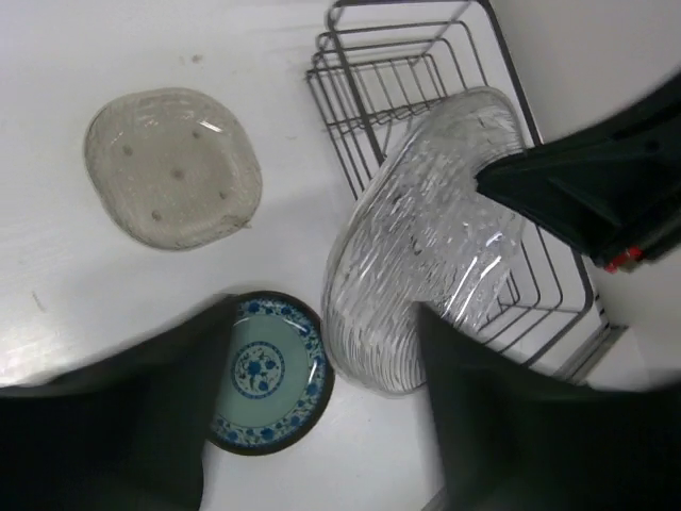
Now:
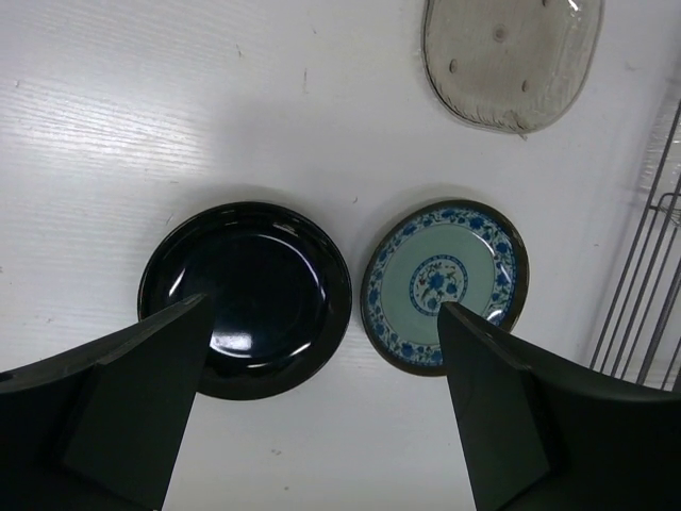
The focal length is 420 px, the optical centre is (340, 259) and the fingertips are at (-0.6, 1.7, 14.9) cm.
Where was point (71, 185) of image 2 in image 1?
out of view
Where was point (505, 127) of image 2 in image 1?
[227, 232]
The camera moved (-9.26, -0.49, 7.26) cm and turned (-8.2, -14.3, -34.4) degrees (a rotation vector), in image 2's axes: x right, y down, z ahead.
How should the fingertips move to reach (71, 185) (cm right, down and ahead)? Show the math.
Match in image 1: out of view, so can't triangulate
Depth ≈ 26.6 cm
Right of the camera ≈ -17.3 cm
Down from the camera ≈ -4.7 cm
From the fingertips = (right, down, depth) − fingertips = (-17.3, -4.7, 26.6) − (-0.6, 1.7, 14.9) = (-16.7, -6.4, 11.7) cm
Between the fingers? no
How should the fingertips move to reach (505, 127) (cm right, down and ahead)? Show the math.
Match in image 1: (227, 232)
Lens distortion: small
Corrected for the turn = (227, 232) rotated by (8.2, 14.3, 34.4) degrees = (379, 146)
Shift in x = 379 − 505 = -126 px
Pixels from centre = 379 − 340 = 39 px
Depth = (focal length × move right − pixels from centre × move ahead) / shift = (420 × (-9.26) − 39 × 7.26) / (-126) = (-3889.2 − 283.14) / (-126) = -4172.34 / (-126) = 33.1 cm
Right of the camera ≈ 13.2 cm
Down from the camera ≈ -10.5 cm
From the fingertips = (right, down, depth) − fingertips = (13.2, -10.5, 33.1) − (-0.6, 1.7, 14.9) = (13.8, -12.2, 18.2) cm
Between the fingers? no
